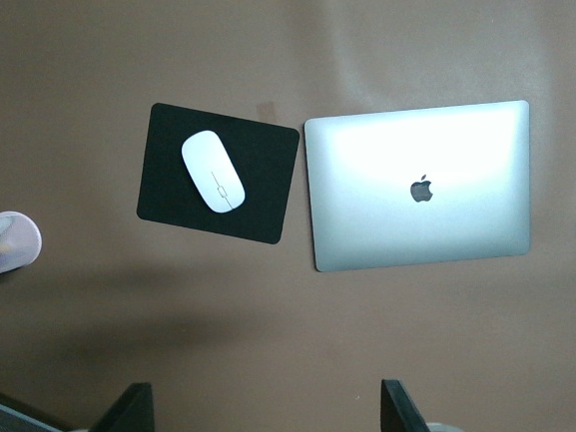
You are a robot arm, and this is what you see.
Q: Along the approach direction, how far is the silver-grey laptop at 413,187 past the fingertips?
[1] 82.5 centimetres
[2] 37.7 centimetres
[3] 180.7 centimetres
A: [2] 37.7 centimetres
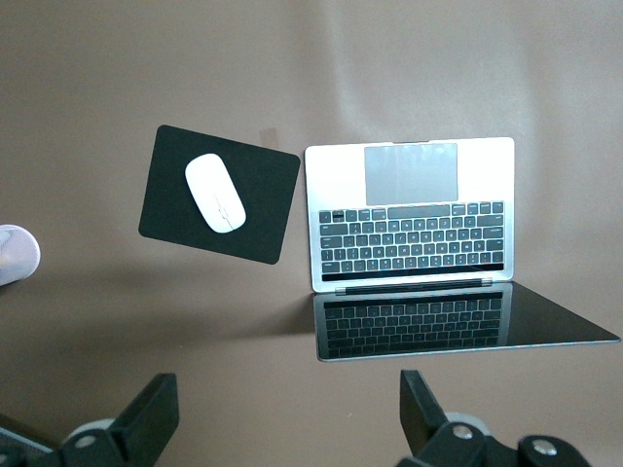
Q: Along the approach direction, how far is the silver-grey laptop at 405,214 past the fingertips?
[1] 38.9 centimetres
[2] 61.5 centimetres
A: [1] 38.9 centimetres
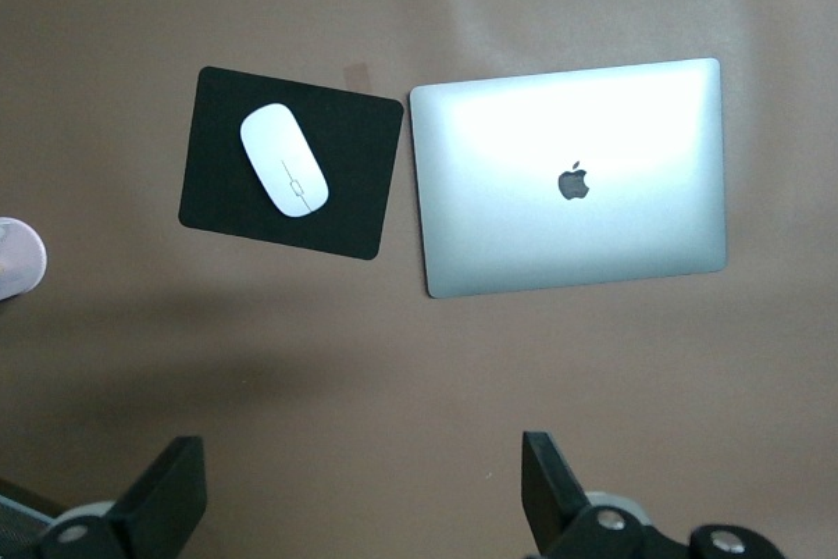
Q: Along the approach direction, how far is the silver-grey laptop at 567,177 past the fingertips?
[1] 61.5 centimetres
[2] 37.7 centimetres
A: [2] 37.7 centimetres
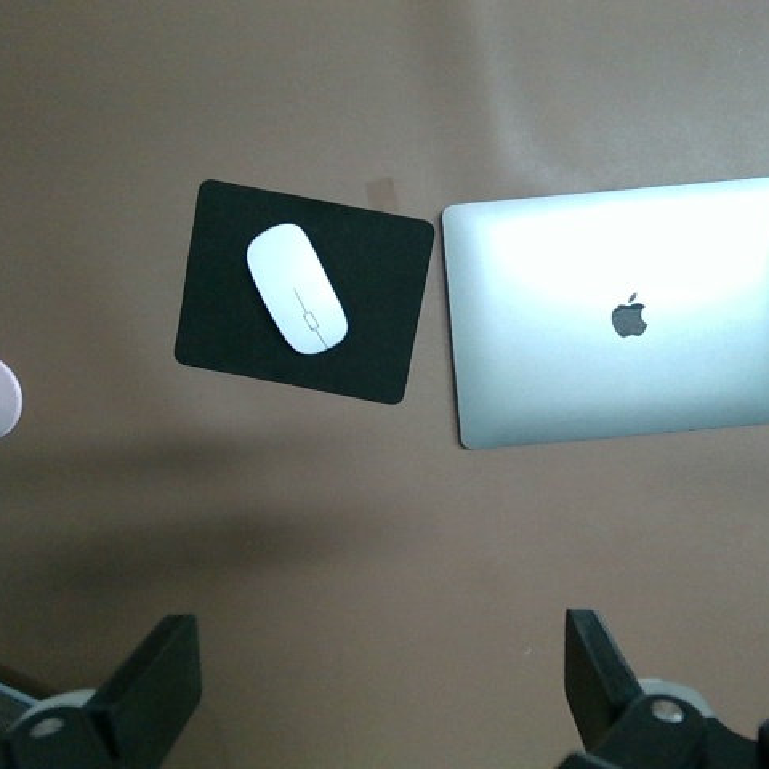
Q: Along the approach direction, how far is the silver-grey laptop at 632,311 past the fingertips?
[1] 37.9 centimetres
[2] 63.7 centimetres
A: [1] 37.9 centimetres
